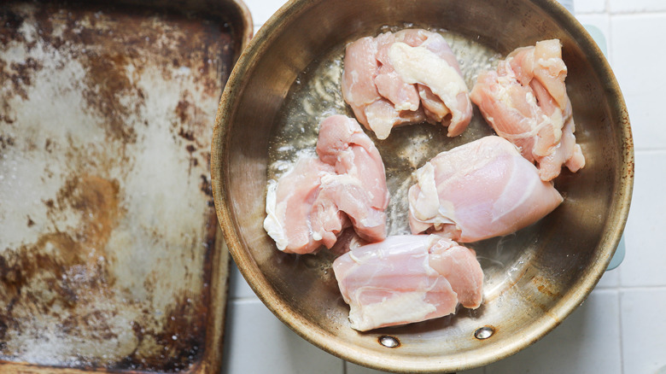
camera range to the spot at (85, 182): 18.1 in
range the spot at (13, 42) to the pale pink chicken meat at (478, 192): 13.9 in
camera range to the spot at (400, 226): 17.4 in
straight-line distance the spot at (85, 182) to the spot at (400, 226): 9.1 in
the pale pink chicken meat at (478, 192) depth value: 16.5 in
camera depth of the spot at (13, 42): 18.2 in
